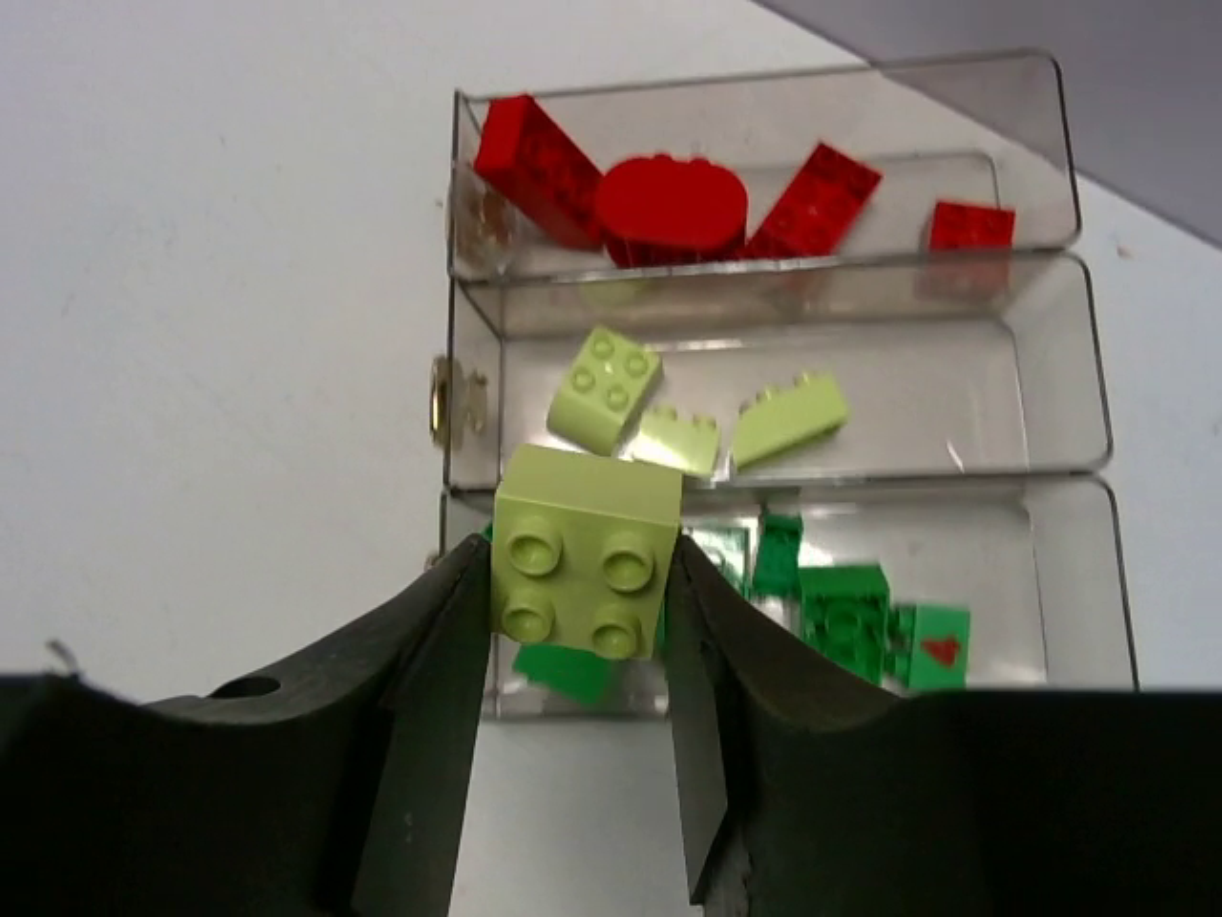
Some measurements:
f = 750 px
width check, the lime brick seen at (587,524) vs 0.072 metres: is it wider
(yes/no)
no

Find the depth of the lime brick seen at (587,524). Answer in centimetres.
12.6 centimetres

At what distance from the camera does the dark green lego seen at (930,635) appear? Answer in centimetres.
26.6 centimetres

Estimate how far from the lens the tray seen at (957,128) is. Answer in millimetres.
330 millimetres

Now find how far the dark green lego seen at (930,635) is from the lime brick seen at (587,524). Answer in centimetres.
18.9 centimetres

